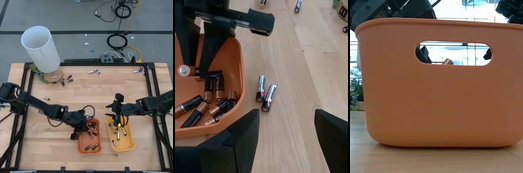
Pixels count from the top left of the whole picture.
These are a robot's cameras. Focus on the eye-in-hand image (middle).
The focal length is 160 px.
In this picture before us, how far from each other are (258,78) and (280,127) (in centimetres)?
10.3

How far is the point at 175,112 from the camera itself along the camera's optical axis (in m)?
0.24

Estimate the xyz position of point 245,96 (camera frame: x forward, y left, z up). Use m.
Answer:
(0.274, 0.027, -0.017)

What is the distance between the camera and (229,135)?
6.7cm

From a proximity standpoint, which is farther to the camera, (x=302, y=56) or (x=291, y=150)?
(x=302, y=56)

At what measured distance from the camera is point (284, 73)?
306mm

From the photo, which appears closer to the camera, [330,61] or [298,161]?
[298,161]

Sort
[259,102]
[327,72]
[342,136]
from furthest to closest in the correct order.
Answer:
[327,72], [259,102], [342,136]

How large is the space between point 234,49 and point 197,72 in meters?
0.07

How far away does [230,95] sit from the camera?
0.24 meters

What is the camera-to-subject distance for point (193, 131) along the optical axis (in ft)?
0.64

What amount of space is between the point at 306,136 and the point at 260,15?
18.1 centimetres

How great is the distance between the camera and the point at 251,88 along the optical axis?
284mm

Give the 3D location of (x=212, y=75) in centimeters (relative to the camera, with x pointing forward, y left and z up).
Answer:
(28.0, 8.5, 2.0)

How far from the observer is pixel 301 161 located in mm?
213

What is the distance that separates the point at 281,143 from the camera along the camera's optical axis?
22.6 centimetres

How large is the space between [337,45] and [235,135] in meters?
0.37
